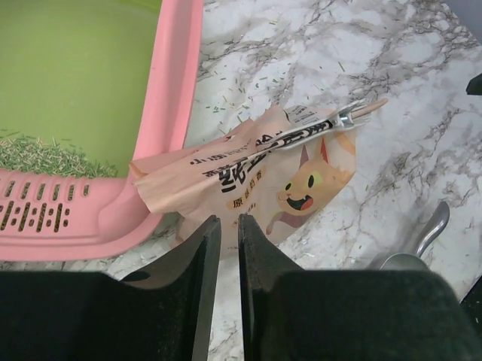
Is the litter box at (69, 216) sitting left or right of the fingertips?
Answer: Left
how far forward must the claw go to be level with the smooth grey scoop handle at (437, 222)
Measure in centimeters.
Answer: 12.7 centimeters
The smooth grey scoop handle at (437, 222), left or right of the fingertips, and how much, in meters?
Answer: Right: 0.266 meters
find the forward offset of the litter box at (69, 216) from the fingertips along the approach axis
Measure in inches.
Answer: 2.3 inches
